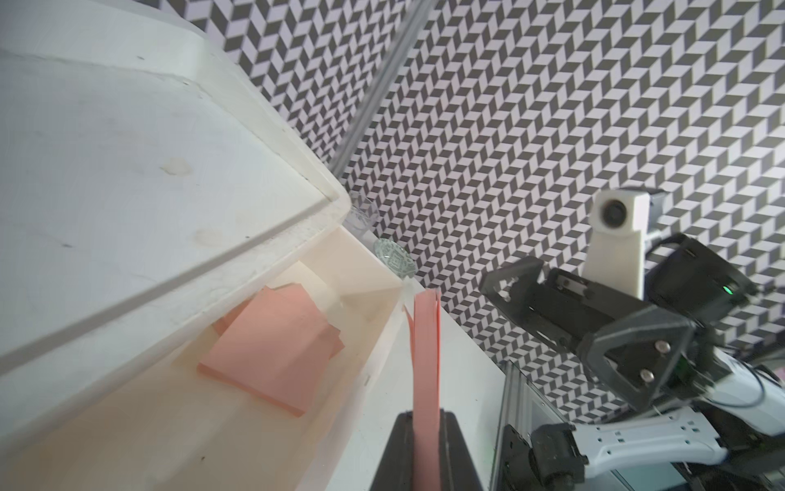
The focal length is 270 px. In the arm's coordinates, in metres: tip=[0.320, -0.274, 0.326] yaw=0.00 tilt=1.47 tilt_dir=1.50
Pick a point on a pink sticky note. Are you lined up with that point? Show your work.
Pink sticky note: at (268, 355)
Going straight down, the gripper lands at: (417, 420)
Gap right in the picture ≈ -0.048 m
Gap up in the picture ≈ 0.088 m
Picture right, in the arm's axes = (cos(yaw), sin(yaw)) = (cos(0.00), sin(0.00)) = (1.000, 0.000)
Picture up, in the arm's axes = (-sin(yaw), cos(yaw)) = (0.000, 1.000)
Move = gap right × picture right + gap up × picture up = -0.048 × (1.000, 0.000) + 0.088 × (0.000, 1.000) = (-0.048, 0.088) m
Target = tip + move = (0.320, -0.274) + (-0.048, 0.088) = (0.272, -0.186) m
Length of the move = √((-0.048)² + 0.088²) = 0.100 m
Lined up (within 0.02 m)? 0.100 ≥ 0.02, so no
